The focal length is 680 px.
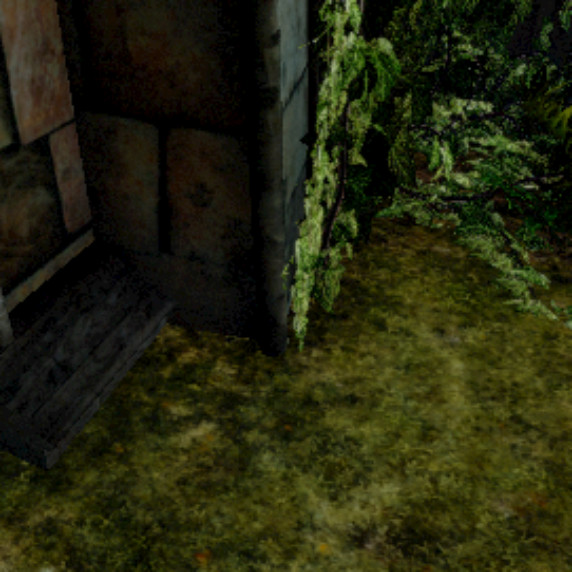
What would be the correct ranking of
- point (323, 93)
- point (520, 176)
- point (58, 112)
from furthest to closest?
point (520, 176)
point (323, 93)
point (58, 112)

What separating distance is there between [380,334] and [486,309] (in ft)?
1.64

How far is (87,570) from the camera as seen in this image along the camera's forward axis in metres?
1.83

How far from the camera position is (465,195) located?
136 inches

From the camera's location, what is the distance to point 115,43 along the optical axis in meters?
2.30

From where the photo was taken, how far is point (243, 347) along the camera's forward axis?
2735 mm

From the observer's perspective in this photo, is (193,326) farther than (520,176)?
No

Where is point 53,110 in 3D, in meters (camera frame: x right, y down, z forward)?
(-0.81, -0.59, 2.35)

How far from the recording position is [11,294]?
2.26m

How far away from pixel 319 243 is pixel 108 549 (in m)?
1.29

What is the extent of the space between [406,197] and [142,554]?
216 cm

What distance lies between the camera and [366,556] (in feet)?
6.38

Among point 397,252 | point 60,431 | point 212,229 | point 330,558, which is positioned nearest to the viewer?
point 330,558

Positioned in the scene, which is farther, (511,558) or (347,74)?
(347,74)

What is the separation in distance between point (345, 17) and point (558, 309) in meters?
1.53

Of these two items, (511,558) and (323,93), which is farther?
(323,93)

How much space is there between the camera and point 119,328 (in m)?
2.49

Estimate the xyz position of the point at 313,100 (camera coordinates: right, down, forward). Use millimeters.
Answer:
(101, -778, 3071)

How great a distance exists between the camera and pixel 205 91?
231 centimetres

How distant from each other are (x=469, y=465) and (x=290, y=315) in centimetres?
99

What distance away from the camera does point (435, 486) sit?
85.3 inches

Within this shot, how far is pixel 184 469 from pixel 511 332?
4.81 feet

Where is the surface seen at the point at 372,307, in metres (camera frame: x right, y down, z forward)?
(0.35, 0.11, 2.92)
